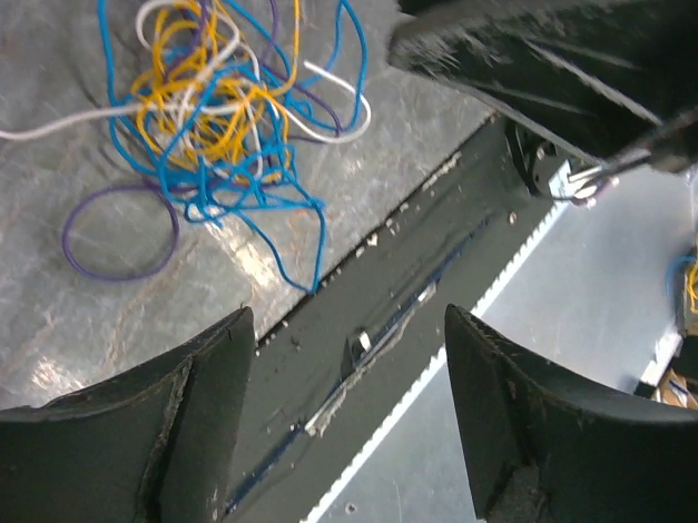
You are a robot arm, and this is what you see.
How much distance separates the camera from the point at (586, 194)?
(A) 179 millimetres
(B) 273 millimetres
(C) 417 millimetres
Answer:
C
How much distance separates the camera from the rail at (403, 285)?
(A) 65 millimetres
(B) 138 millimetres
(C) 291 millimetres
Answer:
C
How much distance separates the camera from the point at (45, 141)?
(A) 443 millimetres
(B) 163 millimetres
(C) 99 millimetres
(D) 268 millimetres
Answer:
B
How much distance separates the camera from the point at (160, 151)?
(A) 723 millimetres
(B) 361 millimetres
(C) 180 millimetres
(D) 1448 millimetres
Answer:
C
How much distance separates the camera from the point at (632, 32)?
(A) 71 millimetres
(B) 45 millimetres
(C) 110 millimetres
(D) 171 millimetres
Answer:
C
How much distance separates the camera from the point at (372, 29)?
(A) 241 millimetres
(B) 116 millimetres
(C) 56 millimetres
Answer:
A
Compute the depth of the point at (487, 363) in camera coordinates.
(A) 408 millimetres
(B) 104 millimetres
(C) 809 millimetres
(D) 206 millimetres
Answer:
B
